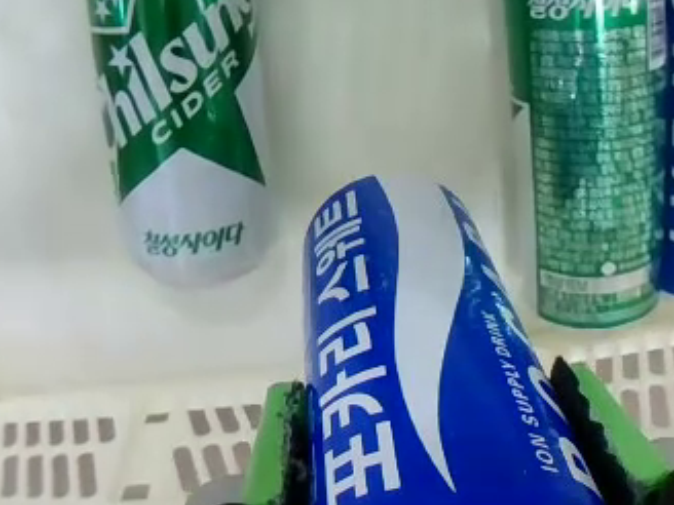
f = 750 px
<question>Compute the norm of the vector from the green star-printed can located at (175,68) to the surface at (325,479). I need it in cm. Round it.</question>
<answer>About 13 cm</answer>
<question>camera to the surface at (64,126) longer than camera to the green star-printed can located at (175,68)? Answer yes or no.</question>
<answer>Yes</answer>
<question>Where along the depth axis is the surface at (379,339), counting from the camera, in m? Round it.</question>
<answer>About 0.15 m</answer>
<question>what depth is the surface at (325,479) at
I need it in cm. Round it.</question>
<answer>About 12 cm</answer>
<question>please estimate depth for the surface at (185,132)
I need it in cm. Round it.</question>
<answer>About 21 cm</answer>
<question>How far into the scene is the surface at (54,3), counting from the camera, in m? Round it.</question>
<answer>About 0.24 m</answer>
